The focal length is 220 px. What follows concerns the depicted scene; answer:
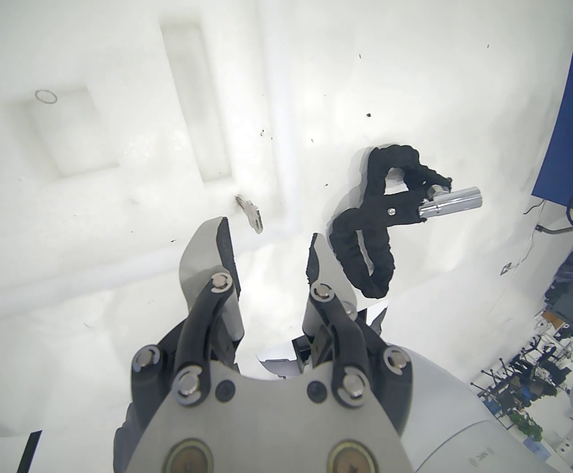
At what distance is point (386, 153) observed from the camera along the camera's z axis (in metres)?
0.208

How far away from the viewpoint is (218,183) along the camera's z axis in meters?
0.183

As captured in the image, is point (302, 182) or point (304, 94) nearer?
point (304, 94)

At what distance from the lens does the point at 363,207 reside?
0.220 metres

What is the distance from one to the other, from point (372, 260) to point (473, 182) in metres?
0.203

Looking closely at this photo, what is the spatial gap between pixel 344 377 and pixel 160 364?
57mm

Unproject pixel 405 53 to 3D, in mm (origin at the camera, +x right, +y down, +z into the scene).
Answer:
(120, -170, 181)

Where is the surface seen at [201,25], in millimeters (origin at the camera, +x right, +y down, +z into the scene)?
(-48, -141, 131)

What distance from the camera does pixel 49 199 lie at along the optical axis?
0.411 ft

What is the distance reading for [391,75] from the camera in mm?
188

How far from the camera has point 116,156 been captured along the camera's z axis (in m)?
0.128

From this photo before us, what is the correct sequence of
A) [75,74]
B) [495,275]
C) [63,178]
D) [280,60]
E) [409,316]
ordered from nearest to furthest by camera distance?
[75,74] < [63,178] < [280,60] < [409,316] < [495,275]

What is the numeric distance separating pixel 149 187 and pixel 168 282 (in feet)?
0.361

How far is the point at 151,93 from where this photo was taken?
0.119 m

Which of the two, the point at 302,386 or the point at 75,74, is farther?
the point at 75,74

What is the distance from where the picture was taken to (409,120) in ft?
0.705

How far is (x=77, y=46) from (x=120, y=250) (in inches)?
4.73
